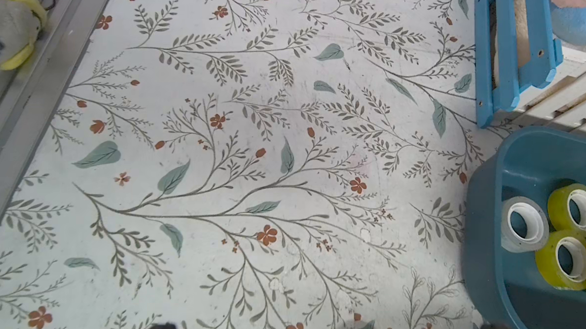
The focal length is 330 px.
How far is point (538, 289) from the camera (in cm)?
29.9
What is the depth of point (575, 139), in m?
0.286
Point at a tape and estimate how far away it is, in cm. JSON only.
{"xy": [575, 192], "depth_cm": 32.4}
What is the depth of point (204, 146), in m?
0.287
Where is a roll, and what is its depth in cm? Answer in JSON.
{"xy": [529, 242], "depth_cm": 29.6}
